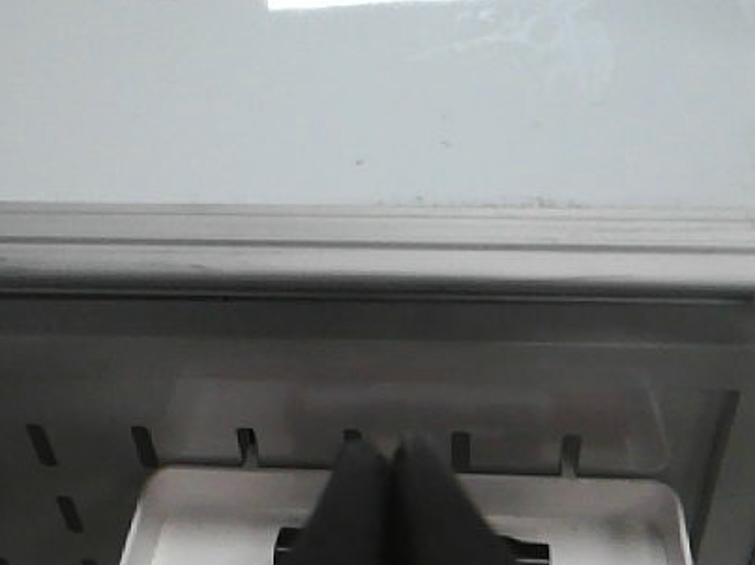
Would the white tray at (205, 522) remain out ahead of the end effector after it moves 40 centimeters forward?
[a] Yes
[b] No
[b] No
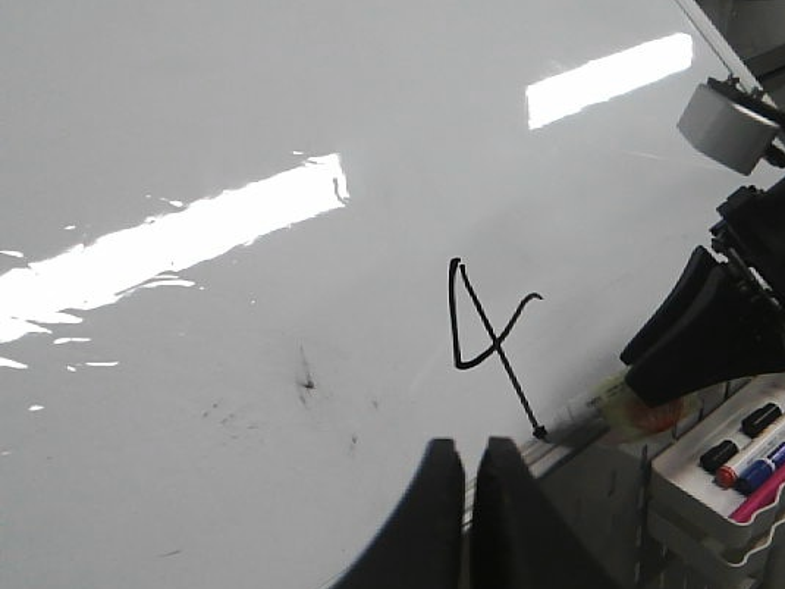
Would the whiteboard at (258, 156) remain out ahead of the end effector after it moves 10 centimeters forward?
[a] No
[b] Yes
[b] Yes
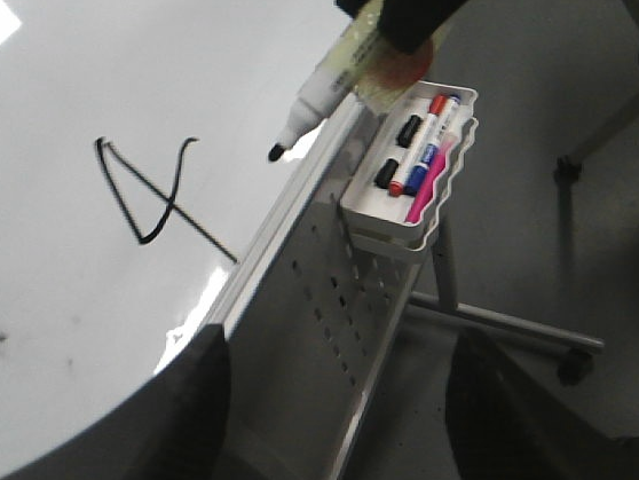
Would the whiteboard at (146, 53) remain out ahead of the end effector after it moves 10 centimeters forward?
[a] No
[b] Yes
[b] Yes
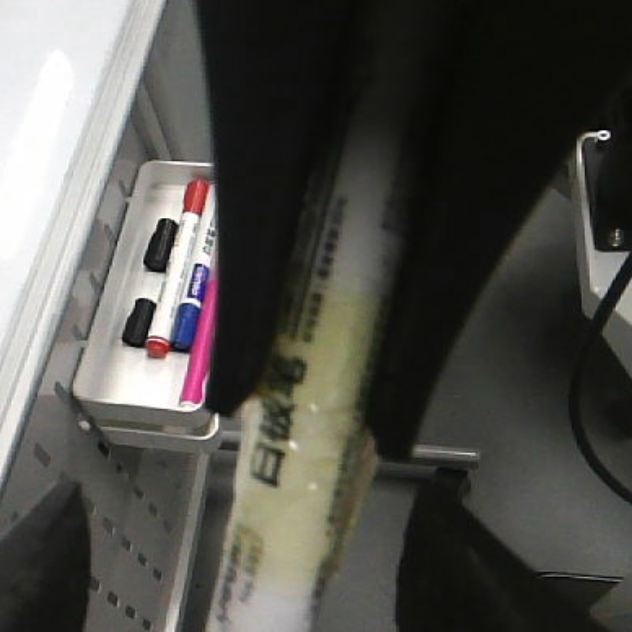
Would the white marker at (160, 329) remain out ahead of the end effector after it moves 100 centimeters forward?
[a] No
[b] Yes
[a] No
